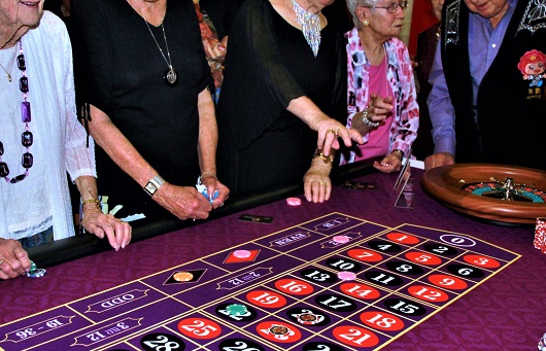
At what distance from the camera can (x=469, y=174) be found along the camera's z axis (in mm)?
2466

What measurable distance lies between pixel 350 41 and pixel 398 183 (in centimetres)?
97

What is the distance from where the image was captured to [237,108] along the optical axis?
2857 millimetres

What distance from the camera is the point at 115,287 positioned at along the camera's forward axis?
1.61 m

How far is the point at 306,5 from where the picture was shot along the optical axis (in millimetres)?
2746

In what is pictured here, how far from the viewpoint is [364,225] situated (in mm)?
2077

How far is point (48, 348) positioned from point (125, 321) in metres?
0.17

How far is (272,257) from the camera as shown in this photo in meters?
1.80

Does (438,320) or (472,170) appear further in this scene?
(472,170)

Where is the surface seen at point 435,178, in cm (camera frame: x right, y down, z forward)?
(58, 1, 230)

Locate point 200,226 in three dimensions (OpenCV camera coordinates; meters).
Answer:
(-0.22, 0.16, 2.05)

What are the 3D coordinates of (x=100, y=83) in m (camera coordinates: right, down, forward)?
(-0.60, -0.32, 2.30)

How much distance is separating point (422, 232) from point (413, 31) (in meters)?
6.63

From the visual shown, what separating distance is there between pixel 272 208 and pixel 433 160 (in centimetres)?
89

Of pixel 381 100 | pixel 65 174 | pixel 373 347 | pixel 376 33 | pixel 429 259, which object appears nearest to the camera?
pixel 373 347

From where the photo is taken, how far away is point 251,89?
2773 millimetres

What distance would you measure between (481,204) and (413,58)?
5635 millimetres

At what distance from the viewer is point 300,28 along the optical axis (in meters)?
2.74

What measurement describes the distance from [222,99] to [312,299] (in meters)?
1.56

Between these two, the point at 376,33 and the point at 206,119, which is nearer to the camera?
the point at 206,119

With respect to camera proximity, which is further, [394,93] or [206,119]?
[394,93]

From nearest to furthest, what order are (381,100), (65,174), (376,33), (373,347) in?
(373,347) → (65,174) → (381,100) → (376,33)

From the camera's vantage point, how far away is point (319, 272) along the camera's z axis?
171 centimetres
